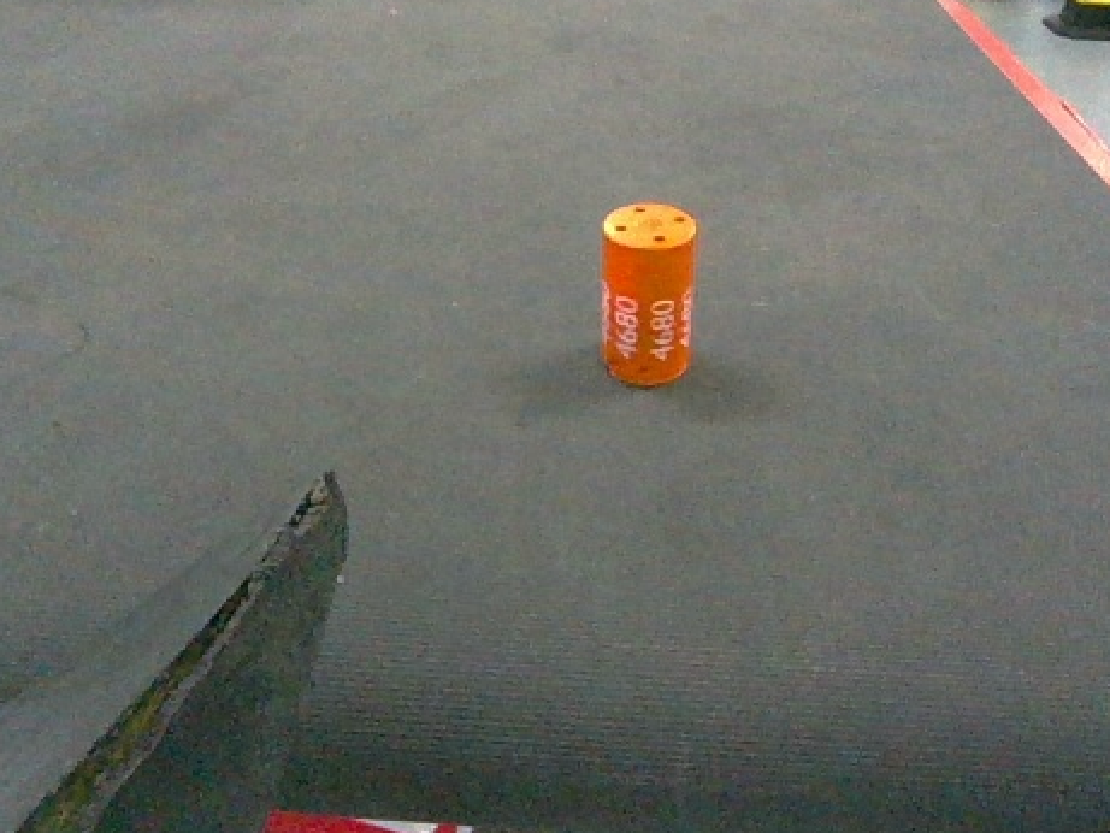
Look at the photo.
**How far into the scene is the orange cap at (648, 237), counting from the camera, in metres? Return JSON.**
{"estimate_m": 0.459}

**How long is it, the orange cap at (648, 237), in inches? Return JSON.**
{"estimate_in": 3.6}

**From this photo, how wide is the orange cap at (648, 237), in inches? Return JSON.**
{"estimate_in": 1.7}

